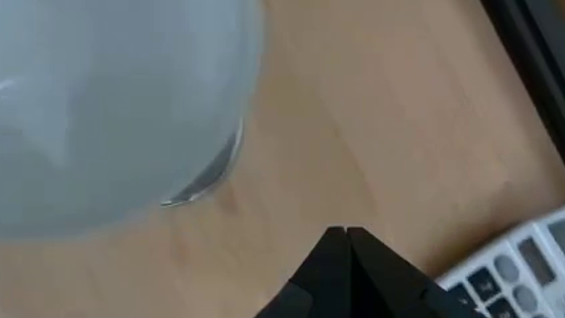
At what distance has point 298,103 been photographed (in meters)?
0.263

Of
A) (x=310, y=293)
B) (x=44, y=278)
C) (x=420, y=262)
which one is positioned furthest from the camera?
(x=420, y=262)

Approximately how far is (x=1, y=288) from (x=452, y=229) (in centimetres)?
26.2

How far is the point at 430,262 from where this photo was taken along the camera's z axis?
26.5 centimetres

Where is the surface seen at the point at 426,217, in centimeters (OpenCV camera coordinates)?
(9.0, 3.7, 26.7)

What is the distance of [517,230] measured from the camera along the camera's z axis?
0.809 feet

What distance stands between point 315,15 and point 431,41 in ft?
0.251

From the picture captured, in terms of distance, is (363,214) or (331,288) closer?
(331,288)

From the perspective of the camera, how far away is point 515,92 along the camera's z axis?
27.9cm

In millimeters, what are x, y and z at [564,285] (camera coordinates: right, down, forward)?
(165, 74, 243)

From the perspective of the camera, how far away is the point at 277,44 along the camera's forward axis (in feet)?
0.868

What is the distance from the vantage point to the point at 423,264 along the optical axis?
0.264m

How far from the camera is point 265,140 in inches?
10.22

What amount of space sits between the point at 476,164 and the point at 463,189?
0.062 feet

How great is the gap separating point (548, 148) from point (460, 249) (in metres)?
0.092

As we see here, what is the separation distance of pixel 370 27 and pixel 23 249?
0.784 ft

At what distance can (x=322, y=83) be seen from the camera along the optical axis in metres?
0.266

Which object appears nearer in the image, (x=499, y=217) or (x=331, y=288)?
(x=331, y=288)

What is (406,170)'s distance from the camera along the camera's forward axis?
268mm

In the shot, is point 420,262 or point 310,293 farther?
point 420,262

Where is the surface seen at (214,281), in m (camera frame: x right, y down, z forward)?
(-0.039, 0.071, 0.251)

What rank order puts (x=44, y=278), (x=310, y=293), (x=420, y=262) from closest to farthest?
1. (x=310, y=293)
2. (x=44, y=278)
3. (x=420, y=262)

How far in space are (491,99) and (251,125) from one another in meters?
0.157
